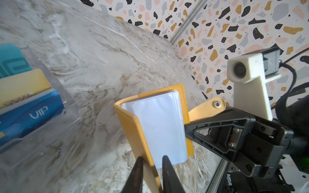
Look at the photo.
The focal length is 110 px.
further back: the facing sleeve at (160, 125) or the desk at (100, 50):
desk
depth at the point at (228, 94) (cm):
64.8
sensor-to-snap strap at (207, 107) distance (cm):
15.6
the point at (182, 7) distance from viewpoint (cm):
63.3
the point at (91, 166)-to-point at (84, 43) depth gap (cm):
12.0
